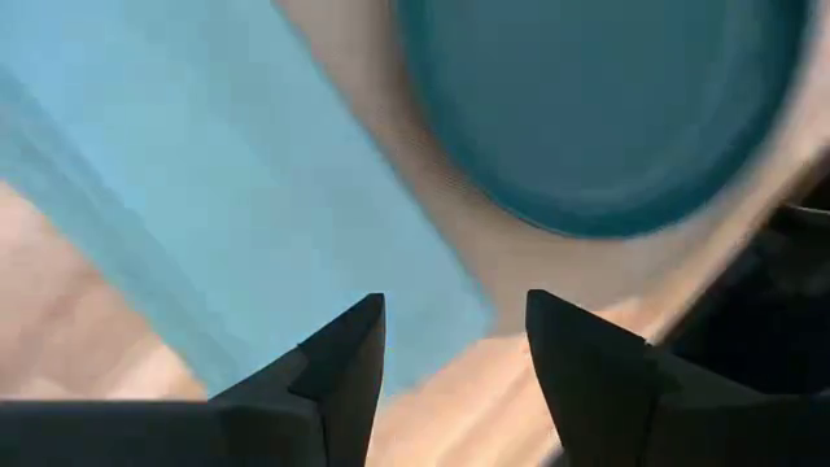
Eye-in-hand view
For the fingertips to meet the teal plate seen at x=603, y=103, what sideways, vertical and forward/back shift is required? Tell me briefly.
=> The fingertips need to go 7.9 cm right, 4.8 cm up and 11.5 cm forward.
